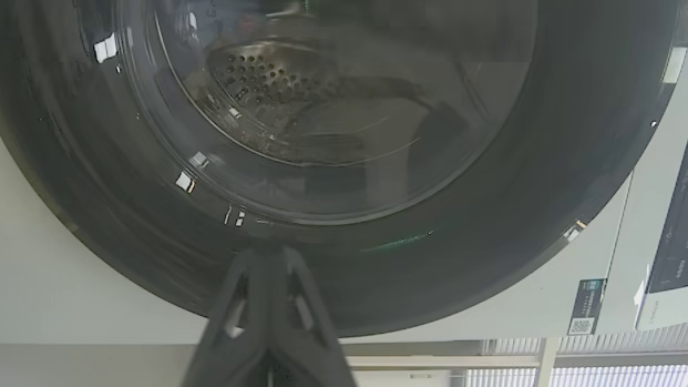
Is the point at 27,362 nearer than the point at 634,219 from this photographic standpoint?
No

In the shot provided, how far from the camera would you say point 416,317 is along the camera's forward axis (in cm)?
43.6

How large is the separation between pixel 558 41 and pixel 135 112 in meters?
0.294

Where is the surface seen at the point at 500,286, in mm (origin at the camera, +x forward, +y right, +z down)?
(428, 117, 71)

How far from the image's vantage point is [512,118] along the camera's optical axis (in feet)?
1.262

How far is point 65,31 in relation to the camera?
33.4cm

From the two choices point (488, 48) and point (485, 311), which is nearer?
point (488, 48)

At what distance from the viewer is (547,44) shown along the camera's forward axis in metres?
0.361

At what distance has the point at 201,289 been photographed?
41.9 cm

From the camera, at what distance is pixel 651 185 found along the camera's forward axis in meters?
0.435

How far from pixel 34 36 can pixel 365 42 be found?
22.4 centimetres

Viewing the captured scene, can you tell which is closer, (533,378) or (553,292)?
(553,292)

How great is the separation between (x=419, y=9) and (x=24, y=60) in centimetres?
27.0

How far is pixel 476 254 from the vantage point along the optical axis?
0.414 metres

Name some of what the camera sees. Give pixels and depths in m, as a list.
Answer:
- door (329, 43): 0.376 m

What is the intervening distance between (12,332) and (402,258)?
398 mm

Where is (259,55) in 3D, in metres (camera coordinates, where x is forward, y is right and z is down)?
(0.380, -0.061, -0.099)

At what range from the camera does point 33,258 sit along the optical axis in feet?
1.526
